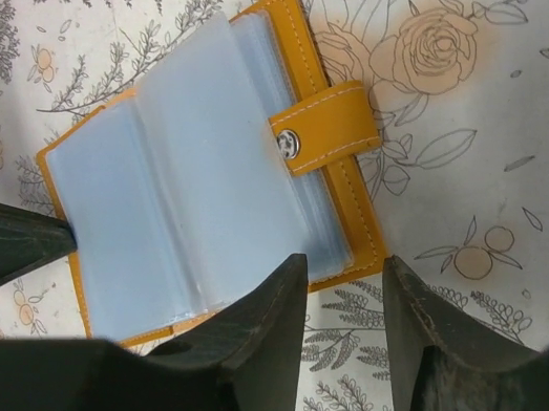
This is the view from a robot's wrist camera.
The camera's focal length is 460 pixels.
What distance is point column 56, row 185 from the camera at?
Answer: 22.8 centimetres.
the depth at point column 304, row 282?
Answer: 13.4 centimetres.
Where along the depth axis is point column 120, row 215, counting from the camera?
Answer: 20.6 centimetres.
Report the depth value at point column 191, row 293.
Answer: 18.8 centimetres.
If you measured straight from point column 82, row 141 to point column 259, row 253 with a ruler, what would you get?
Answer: 10.3 centimetres.
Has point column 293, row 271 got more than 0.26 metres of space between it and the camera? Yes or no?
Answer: No.
